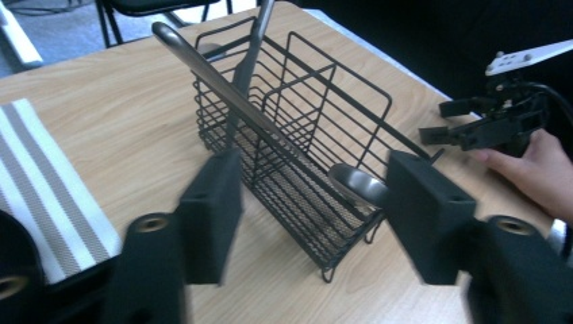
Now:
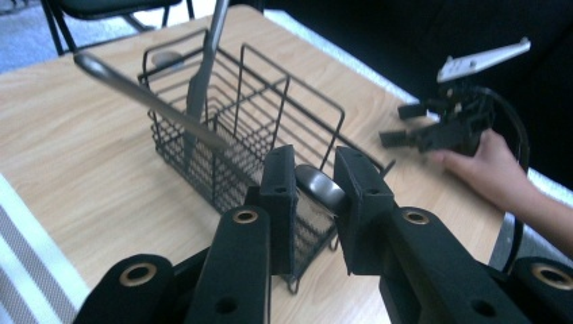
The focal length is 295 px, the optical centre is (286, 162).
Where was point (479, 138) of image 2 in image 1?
[528, 138]
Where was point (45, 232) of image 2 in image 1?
[97, 206]
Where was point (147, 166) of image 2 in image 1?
[190, 151]
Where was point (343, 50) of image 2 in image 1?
[379, 49]
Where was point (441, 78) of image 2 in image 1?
[490, 72]
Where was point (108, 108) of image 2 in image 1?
[155, 95]
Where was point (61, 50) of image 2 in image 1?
[109, 45]
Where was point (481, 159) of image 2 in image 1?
[531, 160]
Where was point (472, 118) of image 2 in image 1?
[523, 116]
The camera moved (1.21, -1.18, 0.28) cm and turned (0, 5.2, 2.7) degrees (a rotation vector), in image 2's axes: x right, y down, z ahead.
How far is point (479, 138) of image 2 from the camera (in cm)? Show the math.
In image 1: (528, 138)
Lens distortion: small
Corrected for the turn = (528, 138) rotated by (0, -5.2, -2.7) degrees = (485, 130)
Parallax in y = 130 - 138 = -8 px, too small to triangulate
Estimated depth ≈ 36.5 cm
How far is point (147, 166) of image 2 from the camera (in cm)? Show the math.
In image 1: (190, 151)
Lens distortion: small
Corrected for the turn = (190, 151) rotated by (0, -5.2, -2.7) degrees = (159, 156)
Parallax in x = 159 - 147 = 12 px
Pixels from centre = 159 - 286 = -127 px
Depth = (focal length * move right - pixels from centre * move ahead) / parallax = (295 * 1.21 - (-127) * 0.28) / 12 = (356.95 - (-35.56)) / 12 = 392.51 / 12 = 32.7 cm
